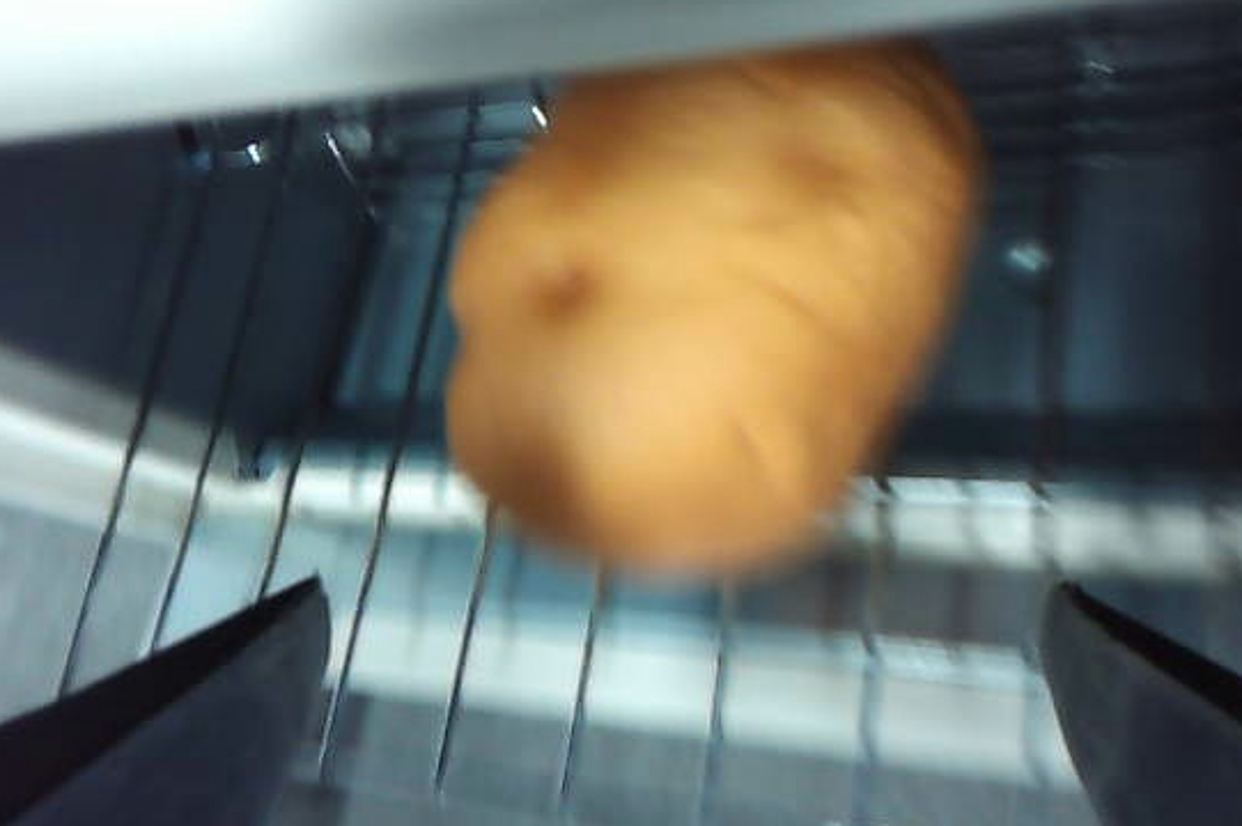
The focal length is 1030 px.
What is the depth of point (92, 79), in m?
0.066
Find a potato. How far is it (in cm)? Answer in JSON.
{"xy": [703, 283], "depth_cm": 12.0}
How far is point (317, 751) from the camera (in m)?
0.276
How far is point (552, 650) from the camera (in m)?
0.259
